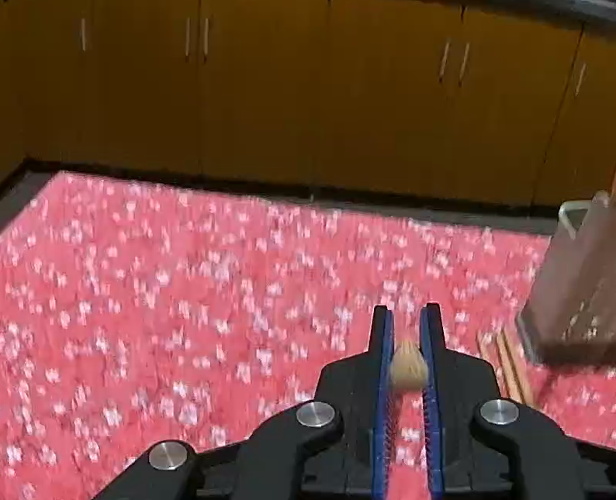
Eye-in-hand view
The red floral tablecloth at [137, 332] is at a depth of 32.6 centimetres.
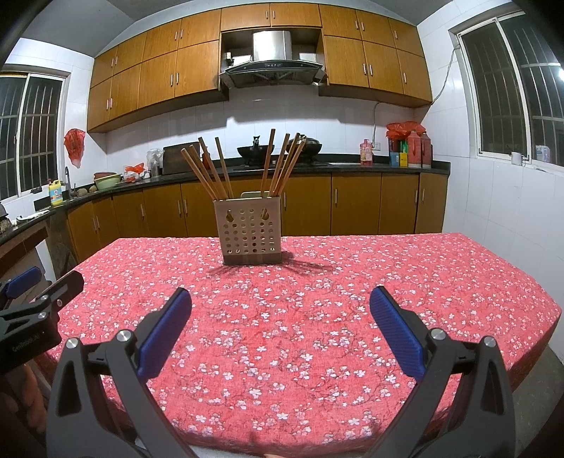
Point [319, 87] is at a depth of 176.1 centimetres.
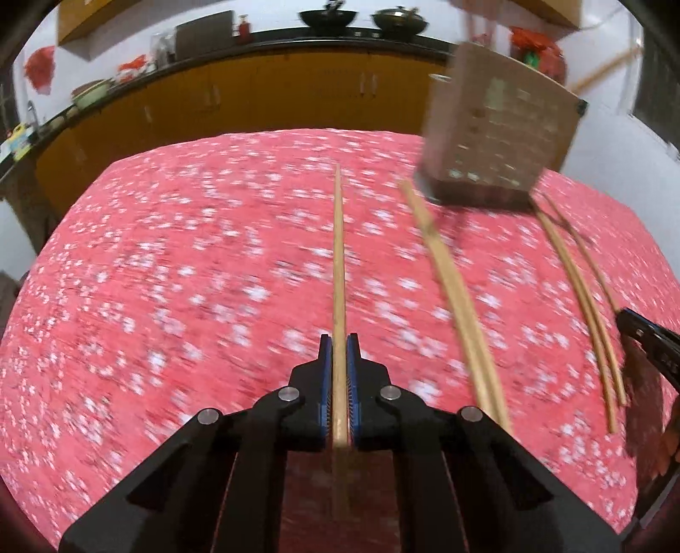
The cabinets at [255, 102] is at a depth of 102.7 centimetres.
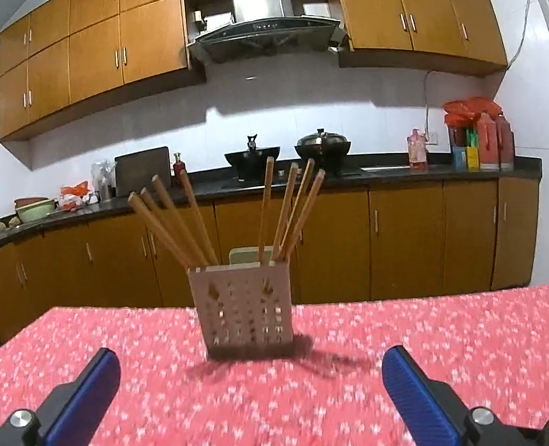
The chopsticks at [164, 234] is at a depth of 37.5 centimetres.
